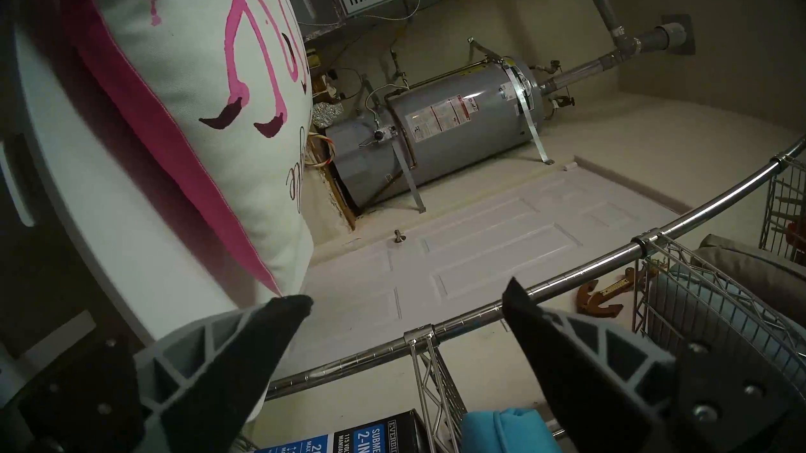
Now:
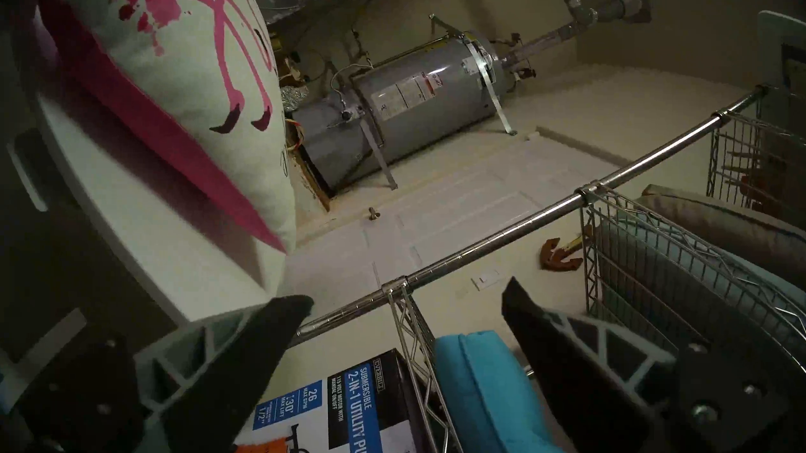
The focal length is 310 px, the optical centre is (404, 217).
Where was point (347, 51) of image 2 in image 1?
[385, 72]
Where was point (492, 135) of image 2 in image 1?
[528, 163]
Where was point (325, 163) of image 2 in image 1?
[354, 182]
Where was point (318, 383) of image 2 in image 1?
[324, 438]
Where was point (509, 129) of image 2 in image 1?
[545, 158]
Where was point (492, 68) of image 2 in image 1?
[530, 94]
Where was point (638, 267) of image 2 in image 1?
[695, 331]
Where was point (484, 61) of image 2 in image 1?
[522, 87]
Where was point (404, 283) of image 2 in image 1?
[430, 334]
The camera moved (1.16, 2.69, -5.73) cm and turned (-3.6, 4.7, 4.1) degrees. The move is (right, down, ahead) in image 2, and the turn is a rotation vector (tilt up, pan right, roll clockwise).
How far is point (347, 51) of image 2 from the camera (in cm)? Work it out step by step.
In image 1: (385, 72)
Lens distortion: small
With the camera's turn undone = (385, 72) rotated by (3.6, -4.7, -4.1) degrees = (347, 49)
Shift in y = 49 - 51 = -2 px, too small to triangulate
Depth by eye ≈ 218.0 cm
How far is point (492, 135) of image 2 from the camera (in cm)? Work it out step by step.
In image 1: (528, 163)
Lens distortion: small
With the camera's turn undone = (528, 163) rotated by (3.6, -4.7, -4.1) degrees = (496, 137)
Shift in x = 496 - 492 = 4 px, too small to triangulate
Depth by eye ≈ 208.3 cm
